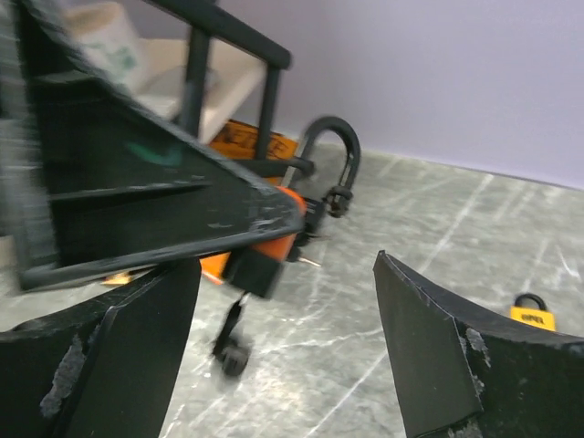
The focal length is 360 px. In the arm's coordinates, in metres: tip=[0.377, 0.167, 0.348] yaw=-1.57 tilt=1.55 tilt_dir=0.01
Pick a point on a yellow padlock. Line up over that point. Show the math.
Yellow padlock: pixel (540, 318)
Spot straight below the gripper: (285, 261)
Error right in the image ≈ 0.221 m
Error up in the image ≈ 0.088 m, after correcting for the viewing angle (in raw pixels, the point is below the landing spot)
Image right, in the arm's axes = (cos(yaw), sin(yaw)) = (cos(-1.57), sin(-1.57)) = (0.001, -1.000)
Image up, in the arm's axes = (-sin(yaw), cos(yaw)) = (1.000, 0.001)
Move = error right * image right + error up * image up = 0.221 * (0.001, -1.000) + 0.088 * (1.000, 0.001) = (0.088, -0.221) m
Goal = tip + move = (0.377, 0.167) + (0.088, -0.221) = (0.465, -0.054) m
Length of the move = sqrt(0.088^2 + (-0.221)^2) = 0.238 m
Lined up before the move (within 0.02 m)? 0.238 >= 0.02, so no
